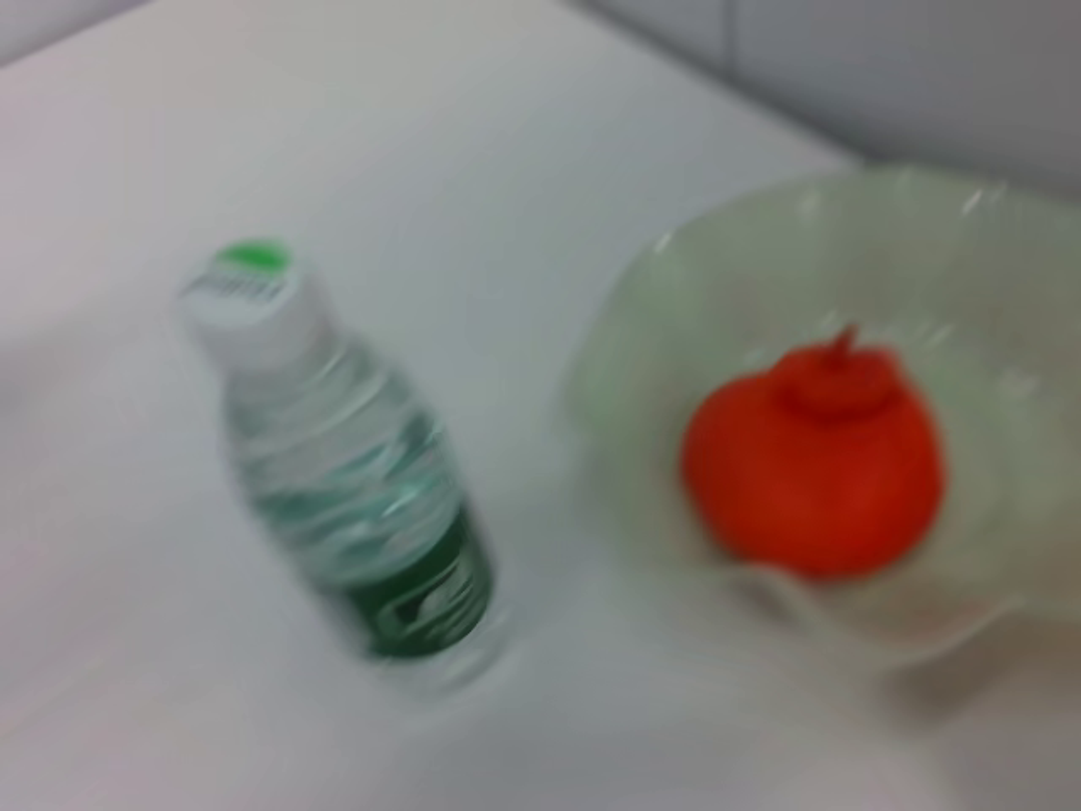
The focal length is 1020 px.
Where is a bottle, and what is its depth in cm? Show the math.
Position in the image: (347, 489)
Endpoints: (263, 526), (427, 404)
Size in the image = √((427 − 263)² + (526 − 404)²) = 204 px
Physical size ≈ 5.7 cm
Depth = focal length × physical size / size in the image = 1020 × 5.7 / 204 = 28.5 cm
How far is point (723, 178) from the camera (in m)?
0.519
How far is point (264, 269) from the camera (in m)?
0.243
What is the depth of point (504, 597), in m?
0.379
